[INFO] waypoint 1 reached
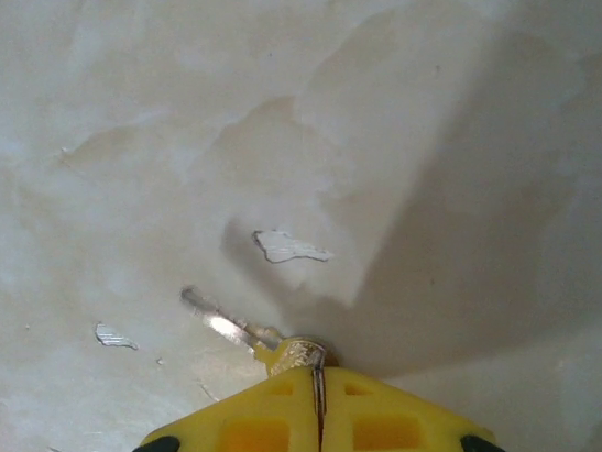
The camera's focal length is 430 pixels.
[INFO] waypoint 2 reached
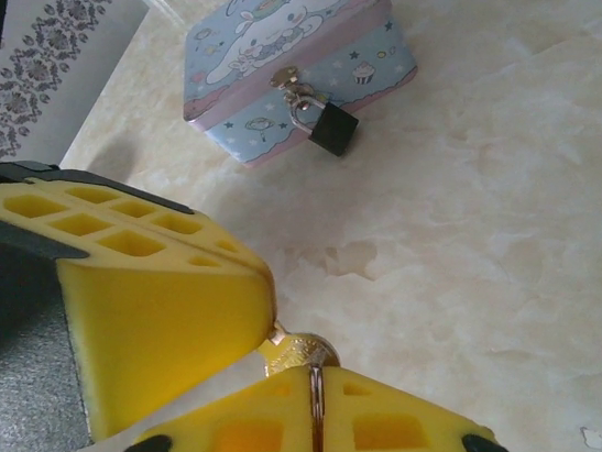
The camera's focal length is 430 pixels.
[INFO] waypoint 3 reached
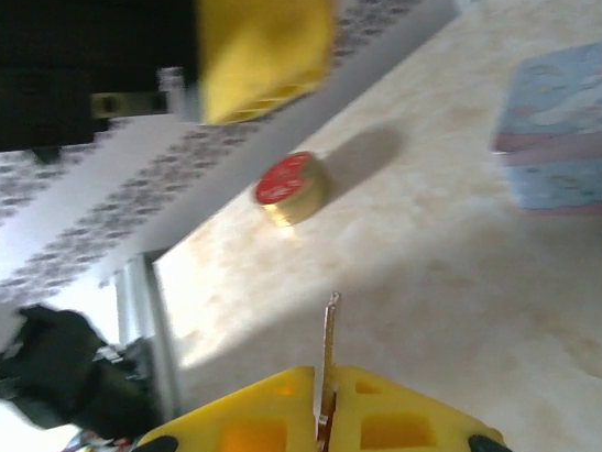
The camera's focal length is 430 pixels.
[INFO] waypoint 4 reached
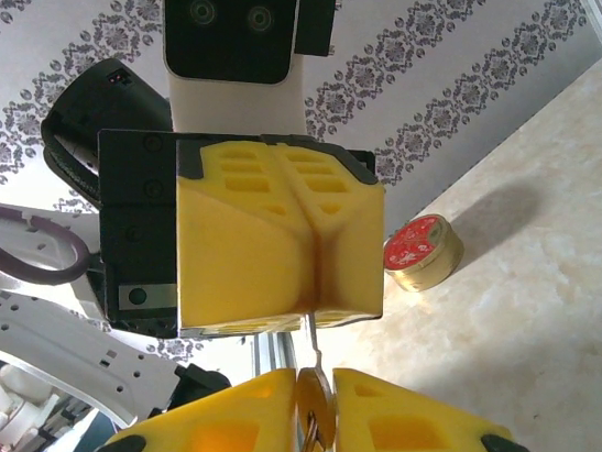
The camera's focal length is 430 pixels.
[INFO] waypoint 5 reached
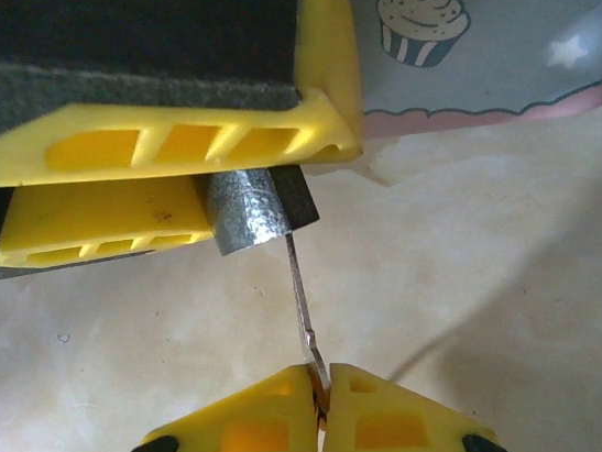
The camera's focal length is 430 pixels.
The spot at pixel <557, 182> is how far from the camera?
0.101 m
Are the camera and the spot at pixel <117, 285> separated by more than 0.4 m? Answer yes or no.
no
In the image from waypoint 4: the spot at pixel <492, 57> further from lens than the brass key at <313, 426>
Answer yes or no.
yes
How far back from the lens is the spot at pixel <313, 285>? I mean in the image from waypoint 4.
0.079 m
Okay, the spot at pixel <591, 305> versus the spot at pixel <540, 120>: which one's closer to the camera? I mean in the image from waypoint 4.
the spot at pixel <591, 305>
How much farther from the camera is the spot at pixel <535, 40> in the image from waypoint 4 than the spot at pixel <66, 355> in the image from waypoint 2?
0.600 m
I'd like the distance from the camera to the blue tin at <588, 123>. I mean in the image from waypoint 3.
0.297 m
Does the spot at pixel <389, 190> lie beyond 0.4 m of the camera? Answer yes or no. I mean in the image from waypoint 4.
yes
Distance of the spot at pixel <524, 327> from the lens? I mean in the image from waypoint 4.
0.379 m
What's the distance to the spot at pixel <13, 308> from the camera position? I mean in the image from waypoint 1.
0.116 m
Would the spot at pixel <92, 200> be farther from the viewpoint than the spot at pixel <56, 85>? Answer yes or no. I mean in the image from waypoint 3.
yes
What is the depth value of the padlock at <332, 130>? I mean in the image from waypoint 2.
0.326 m
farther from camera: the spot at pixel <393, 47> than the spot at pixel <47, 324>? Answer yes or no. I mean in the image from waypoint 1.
no
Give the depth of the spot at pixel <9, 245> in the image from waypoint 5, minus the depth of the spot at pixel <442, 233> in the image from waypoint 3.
-0.326 m
